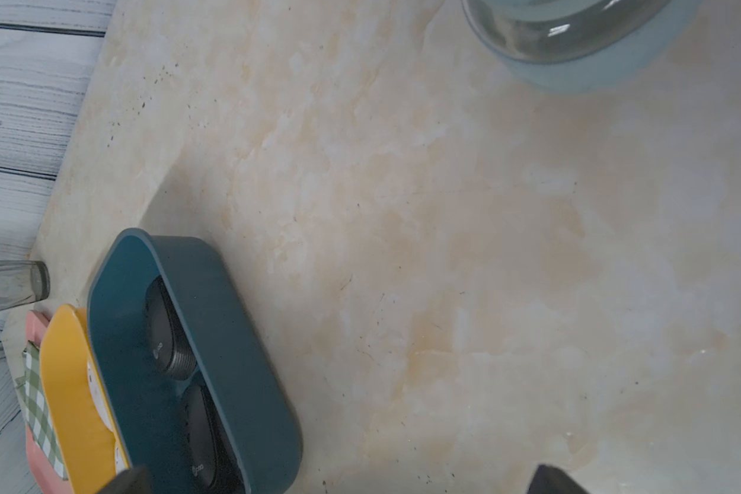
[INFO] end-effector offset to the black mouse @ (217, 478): left by 0.107 m, then down by 0.225 m, then forward by 0.157 m
